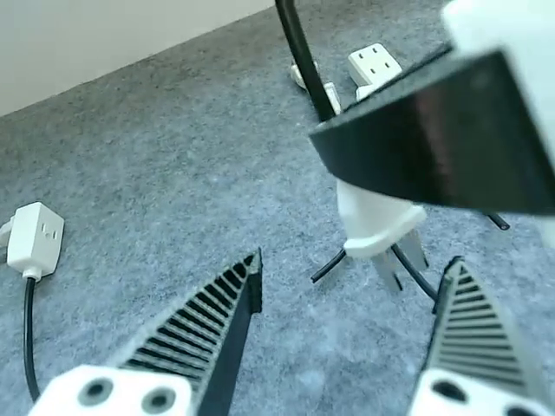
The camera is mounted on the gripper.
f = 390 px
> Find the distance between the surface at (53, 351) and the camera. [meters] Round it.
0.24 m
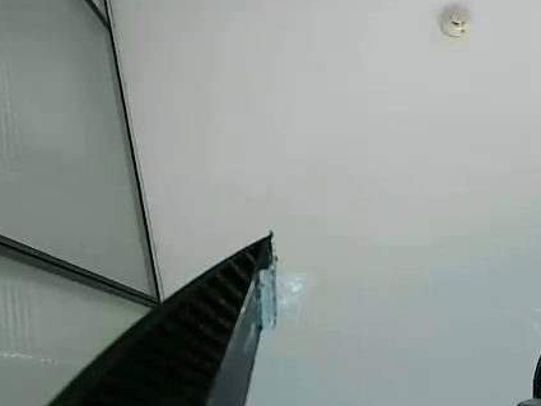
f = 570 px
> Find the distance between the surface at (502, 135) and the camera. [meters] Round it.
2.13 m
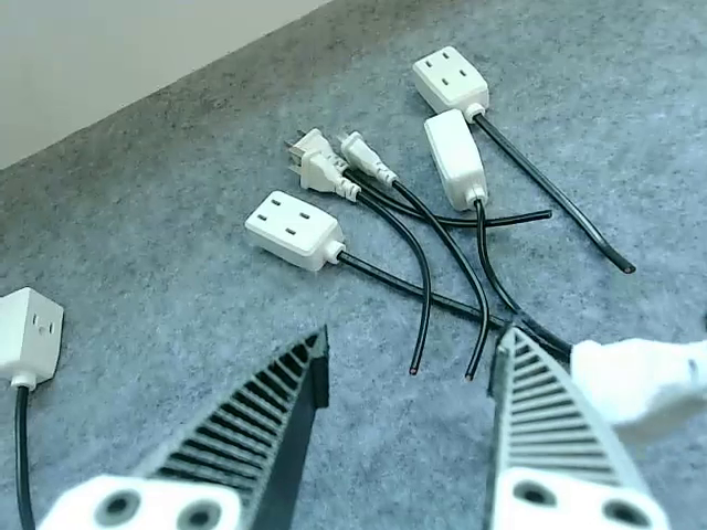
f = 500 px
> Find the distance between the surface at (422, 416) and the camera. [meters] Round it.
0.21 m
